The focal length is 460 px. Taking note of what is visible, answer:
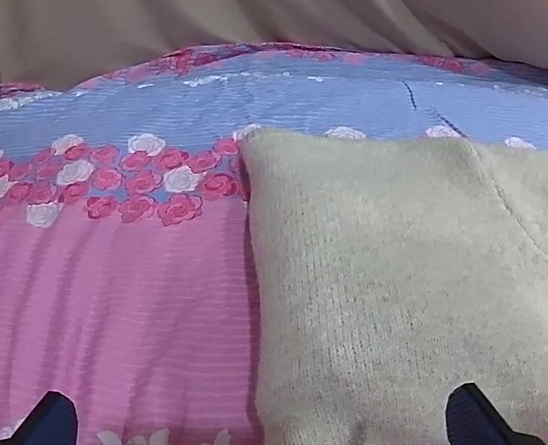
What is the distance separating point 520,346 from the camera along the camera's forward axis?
19.1 centimetres

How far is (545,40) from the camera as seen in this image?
524 mm

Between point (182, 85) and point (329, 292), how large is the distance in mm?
394

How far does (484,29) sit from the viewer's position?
1.838ft

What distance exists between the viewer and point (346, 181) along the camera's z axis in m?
0.289

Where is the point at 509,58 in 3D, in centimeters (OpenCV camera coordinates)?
(36.6, -26.1, 60.8)

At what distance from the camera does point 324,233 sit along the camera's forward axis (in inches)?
9.56

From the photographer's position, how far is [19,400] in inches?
9.37

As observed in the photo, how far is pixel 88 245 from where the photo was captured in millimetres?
339

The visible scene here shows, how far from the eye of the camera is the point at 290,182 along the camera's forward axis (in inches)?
11.47

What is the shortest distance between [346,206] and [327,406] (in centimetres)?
12.0

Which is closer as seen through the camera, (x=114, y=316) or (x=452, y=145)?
(x=114, y=316)

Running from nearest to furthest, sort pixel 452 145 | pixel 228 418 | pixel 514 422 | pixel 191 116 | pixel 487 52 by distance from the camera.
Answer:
pixel 514 422
pixel 228 418
pixel 452 145
pixel 191 116
pixel 487 52

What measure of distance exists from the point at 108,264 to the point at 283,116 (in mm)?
246

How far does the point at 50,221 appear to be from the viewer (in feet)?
1.184

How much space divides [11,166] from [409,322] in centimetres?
43.1

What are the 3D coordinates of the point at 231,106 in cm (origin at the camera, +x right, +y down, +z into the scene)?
(-4.6, -12.8, 48.9)

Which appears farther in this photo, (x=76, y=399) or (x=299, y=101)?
(x=299, y=101)

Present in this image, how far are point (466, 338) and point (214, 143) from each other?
12.42 inches

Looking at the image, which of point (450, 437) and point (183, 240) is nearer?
point (450, 437)

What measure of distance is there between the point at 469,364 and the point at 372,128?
314mm

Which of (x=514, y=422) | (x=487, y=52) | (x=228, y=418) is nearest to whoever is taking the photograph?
(x=514, y=422)

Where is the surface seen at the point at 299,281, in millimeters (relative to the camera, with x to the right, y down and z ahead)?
(13, 29, 224)
